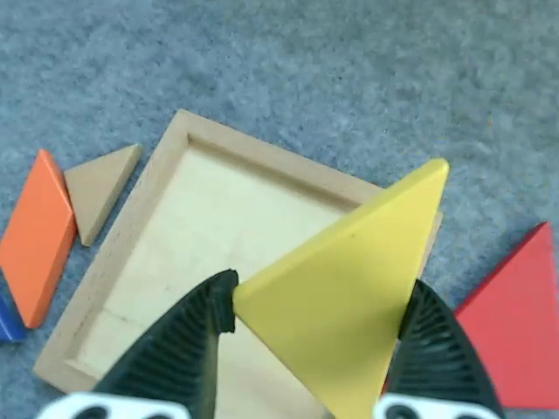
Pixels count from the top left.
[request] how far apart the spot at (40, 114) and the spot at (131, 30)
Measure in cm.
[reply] I'd say 6.0 cm.
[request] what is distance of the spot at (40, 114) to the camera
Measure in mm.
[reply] The spot at (40, 114) sits about 186 mm away.
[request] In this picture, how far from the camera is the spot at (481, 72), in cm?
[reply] 18.2 cm.
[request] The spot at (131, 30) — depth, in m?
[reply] The spot at (131, 30) sits about 0.196 m away.
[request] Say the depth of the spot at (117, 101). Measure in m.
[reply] Depth: 0.187 m.
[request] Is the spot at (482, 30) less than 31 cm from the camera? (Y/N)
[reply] Y
